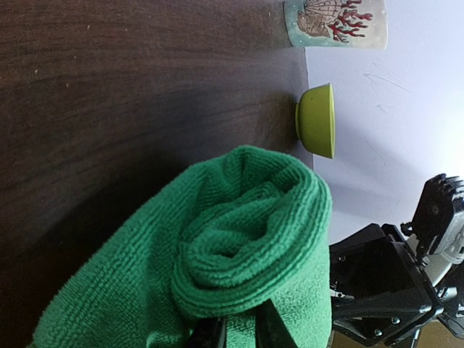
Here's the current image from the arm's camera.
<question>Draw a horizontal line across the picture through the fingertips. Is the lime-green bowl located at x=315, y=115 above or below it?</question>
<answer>above</answer>
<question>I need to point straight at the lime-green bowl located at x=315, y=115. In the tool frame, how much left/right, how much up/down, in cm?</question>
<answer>right 9.7 centimeters; up 4.1 centimeters</answer>
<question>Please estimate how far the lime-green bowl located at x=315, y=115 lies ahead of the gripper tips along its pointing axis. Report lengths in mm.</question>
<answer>around 246 millimeters</answer>
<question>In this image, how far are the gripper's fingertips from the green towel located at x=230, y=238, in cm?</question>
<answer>around 4.0 centimeters</answer>
